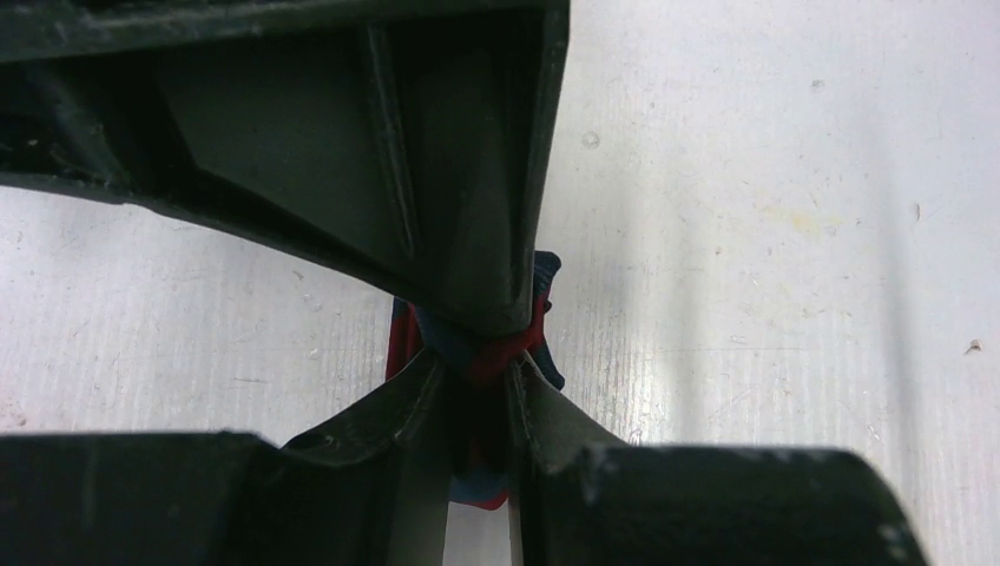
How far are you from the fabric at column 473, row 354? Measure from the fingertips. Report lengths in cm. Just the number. 2.8
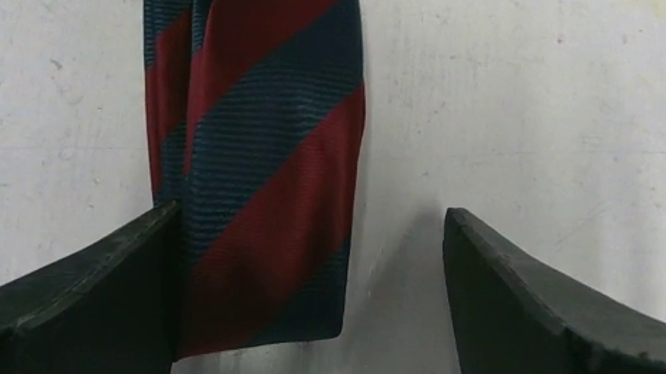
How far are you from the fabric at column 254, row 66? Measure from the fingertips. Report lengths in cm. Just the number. 4.0
